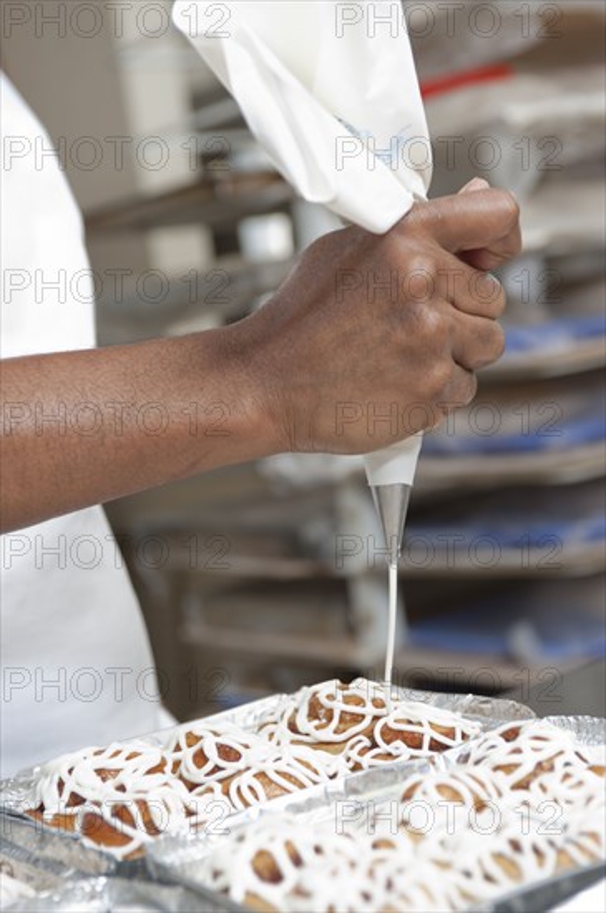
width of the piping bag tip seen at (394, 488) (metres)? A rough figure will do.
The width across the piping bag tip seen at (394, 488) works out to 0.02 m.
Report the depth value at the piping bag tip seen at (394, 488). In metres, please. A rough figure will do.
From the viewpoint of this photo, the piping bag tip seen at (394, 488) is 0.92 m away.
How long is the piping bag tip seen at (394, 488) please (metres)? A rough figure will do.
The object referred to as the piping bag tip seen at (394, 488) is roughly 0.05 m long.
